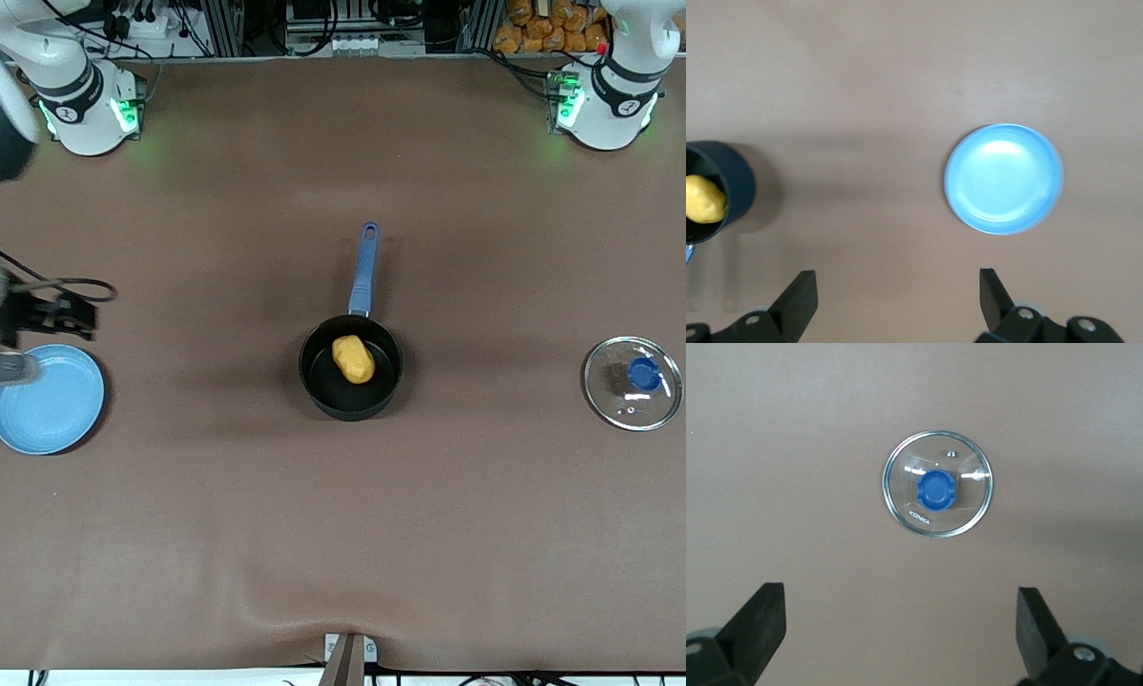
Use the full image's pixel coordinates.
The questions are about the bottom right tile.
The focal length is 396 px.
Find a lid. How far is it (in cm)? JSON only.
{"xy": [937, 486], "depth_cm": 57.0}
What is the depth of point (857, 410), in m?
0.627
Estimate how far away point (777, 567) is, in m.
0.659
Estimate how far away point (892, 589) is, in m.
0.651
